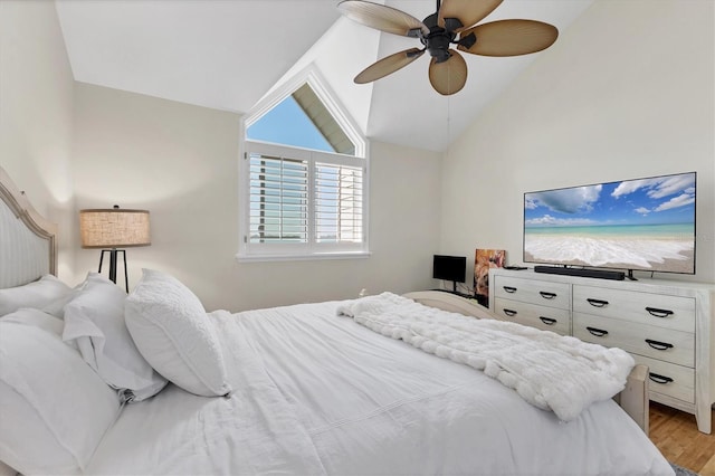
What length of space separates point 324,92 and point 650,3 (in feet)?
9.41

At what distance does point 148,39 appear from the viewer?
230 centimetres

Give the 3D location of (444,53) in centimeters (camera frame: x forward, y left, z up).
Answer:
(165, -44, 95)

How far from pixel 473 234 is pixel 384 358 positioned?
291 cm

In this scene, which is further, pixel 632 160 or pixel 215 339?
pixel 632 160

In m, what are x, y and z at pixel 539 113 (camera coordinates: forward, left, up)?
(3.25, -1.84, 1.26)

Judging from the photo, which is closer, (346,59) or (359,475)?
(359,475)

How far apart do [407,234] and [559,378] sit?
302 cm

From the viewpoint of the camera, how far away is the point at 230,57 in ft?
8.41

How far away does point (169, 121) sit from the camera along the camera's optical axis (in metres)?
2.67

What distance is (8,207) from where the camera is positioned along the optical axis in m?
1.25

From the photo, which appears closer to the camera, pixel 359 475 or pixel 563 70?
pixel 359 475

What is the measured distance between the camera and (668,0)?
7.95ft

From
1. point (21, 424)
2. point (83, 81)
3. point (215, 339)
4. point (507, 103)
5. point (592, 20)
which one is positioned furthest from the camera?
point (507, 103)

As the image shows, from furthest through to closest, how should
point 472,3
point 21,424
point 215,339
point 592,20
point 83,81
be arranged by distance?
point 592,20 → point 83,81 → point 472,3 → point 215,339 → point 21,424

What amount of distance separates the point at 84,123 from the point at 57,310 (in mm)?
1953

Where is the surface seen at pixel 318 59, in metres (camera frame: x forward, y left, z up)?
(3.38, 0.41, 1.88)

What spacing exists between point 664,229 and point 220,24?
136 inches

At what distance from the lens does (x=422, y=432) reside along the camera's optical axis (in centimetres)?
83

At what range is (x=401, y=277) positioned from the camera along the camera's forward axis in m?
3.95

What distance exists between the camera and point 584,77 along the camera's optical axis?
291cm

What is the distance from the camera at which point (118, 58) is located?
7.64 ft

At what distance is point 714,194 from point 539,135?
4.65 ft
